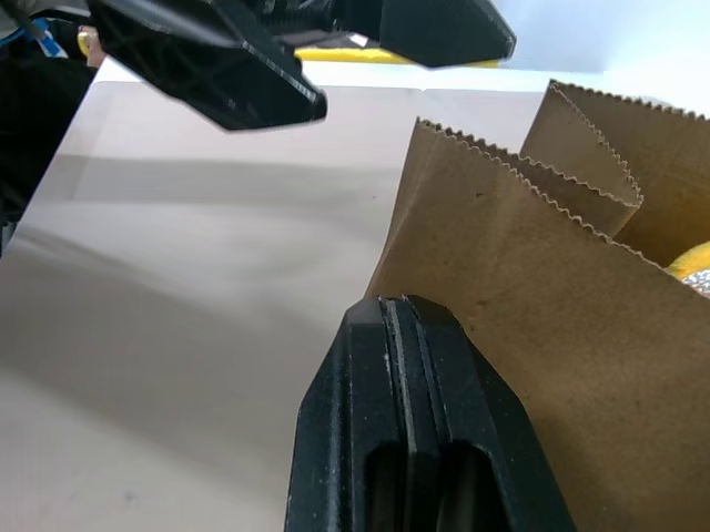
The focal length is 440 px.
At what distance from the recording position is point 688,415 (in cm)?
7.0

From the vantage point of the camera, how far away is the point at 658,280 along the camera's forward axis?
6.7 centimetres

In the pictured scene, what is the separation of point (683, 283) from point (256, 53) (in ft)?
0.27

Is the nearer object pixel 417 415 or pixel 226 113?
pixel 417 415

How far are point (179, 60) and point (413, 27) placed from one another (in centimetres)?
7.2

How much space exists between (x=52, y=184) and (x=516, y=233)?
0.32m

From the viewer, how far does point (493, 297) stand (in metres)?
0.09

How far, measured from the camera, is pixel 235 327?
0.688 feet

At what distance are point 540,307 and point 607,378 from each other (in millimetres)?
16

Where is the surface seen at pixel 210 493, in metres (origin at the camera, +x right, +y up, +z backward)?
(-0.048, -0.078, -0.149)

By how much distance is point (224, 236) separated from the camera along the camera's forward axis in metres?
0.27

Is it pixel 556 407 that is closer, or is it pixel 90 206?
pixel 556 407

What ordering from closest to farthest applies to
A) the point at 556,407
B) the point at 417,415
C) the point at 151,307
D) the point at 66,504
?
1. the point at 417,415
2. the point at 556,407
3. the point at 66,504
4. the point at 151,307

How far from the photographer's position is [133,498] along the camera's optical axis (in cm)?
14.7

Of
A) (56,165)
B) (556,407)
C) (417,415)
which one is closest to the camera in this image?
(417,415)

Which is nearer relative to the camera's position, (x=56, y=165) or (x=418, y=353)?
(x=418, y=353)

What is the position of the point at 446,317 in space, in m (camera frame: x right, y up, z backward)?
(0.018, -0.009, -0.082)

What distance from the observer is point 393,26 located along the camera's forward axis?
0.13 m

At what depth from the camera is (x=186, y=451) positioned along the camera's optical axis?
6.31 inches

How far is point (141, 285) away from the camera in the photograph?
22.9cm

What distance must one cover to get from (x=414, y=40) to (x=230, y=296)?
15.1cm

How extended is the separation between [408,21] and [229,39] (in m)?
0.07

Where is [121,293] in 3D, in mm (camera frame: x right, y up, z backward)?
(-117, -13, -223)
